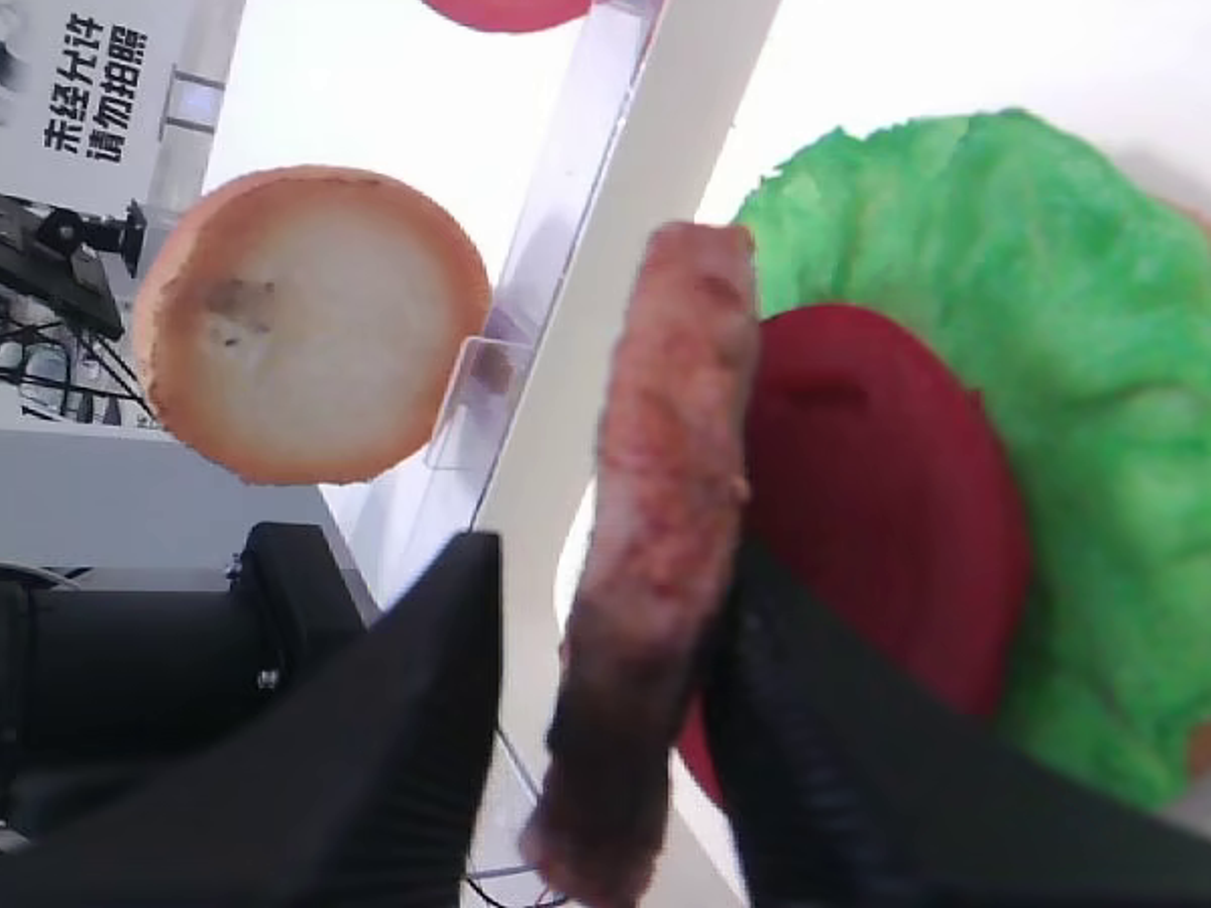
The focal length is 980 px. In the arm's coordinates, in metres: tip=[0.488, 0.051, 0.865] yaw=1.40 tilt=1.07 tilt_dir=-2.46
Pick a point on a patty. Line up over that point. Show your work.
Patty: pixel (658, 547)
Spot straight below the gripper: (836, 602)
Offset right in the picture ≈ 0.025 m, ignoring height (the point only appears left of the landing spot because of the viewpoint)
Offset up in the picture ≈ 0.004 m
Picture right, in the arm's axes = (cos(yaw), sin(yaw)) = (cos(1.40), sin(1.40)) = (0.170, 0.985)
Picture up, in the arm's axes = (-sin(yaw), cos(yaw)) = (-0.985, 0.170)
Move = offset right * picture right + offset up * picture up = 0.025 * (0.170, 0.985) + 0.004 * (-0.985, 0.170) = (0.000, 0.025) m
Target = tip + move = (0.488, 0.051) + (0.000, 0.025) = (0.488, 0.076) m
Distance to move = sqrt(0.000^2 + 0.025^2) = 0.025 m
Lined up before the move (within 0.02 m)? 0.025 >= 0.02, so no
